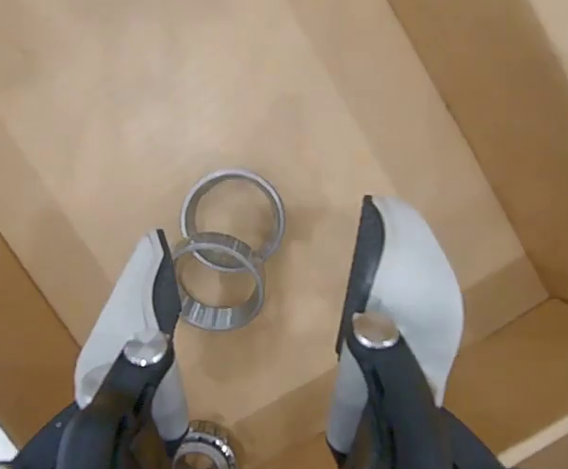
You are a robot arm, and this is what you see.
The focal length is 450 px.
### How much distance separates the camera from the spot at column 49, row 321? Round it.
Around 20 cm.

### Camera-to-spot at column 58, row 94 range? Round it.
Roughly 19 cm.

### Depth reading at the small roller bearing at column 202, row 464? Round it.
Somewhere near 21 cm.

